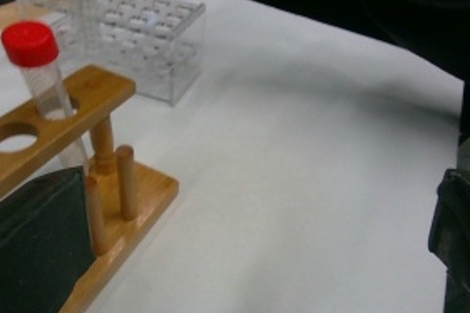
1. Not the length, the width: how wide is the red cap located at x=29, y=44?
The red cap located at x=29, y=44 is approximately 0.019 m in width.
2. I want to know how far the wooden rack located at x=132, y=191 is from the red cap located at x=29, y=44.
The actual distance between the wooden rack located at x=132, y=191 and the red cap located at x=29, y=44 is close to 0.096 m.
3. How far is the wooden rack located at x=132, y=191 from where the picture was taken?
Relative to the camera, the wooden rack located at x=132, y=191 sits at a depth of 0.215 m.
